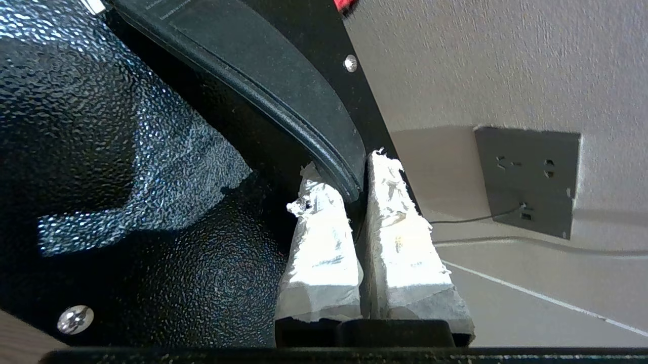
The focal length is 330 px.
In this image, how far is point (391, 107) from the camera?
14.70 inches

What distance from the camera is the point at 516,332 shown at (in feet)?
1.845
